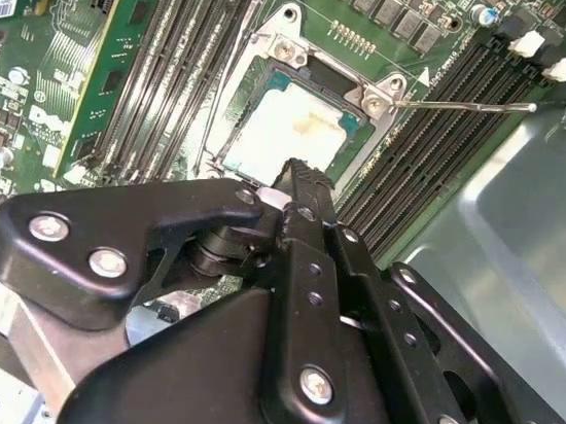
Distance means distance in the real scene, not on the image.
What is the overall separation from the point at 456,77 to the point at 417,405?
15.2 centimetres

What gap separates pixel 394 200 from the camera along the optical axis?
0.215 m

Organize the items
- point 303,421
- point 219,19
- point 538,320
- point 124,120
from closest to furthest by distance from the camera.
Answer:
point 303,421
point 538,320
point 219,19
point 124,120

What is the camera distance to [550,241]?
15.9 centimetres

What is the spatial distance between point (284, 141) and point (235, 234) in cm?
9.3

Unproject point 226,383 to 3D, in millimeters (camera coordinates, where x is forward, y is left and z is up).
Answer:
(62, 9, -26)

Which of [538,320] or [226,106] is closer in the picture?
[538,320]

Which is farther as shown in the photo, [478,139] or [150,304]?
[150,304]

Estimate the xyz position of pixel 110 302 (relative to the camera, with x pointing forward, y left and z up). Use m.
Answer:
(0.065, 0.028, -0.014)

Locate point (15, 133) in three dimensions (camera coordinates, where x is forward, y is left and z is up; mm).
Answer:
(194, 130, 38)

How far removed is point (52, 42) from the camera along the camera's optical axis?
17.2 cm

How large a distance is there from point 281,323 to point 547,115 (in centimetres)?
17.9

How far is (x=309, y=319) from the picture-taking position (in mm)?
75

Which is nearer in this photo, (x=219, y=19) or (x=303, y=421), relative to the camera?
(x=303, y=421)

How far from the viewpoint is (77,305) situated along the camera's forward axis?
64mm

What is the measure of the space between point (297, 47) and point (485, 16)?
75 mm

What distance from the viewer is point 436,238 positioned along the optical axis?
215 millimetres

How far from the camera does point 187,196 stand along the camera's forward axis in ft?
0.325

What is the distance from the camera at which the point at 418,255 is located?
0.729 feet

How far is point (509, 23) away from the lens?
155 millimetres

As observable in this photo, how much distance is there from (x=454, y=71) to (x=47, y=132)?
19.0cm

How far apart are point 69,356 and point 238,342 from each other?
2.7 centimetres

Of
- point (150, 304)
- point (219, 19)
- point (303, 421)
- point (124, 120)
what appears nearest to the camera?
point (303, 421)
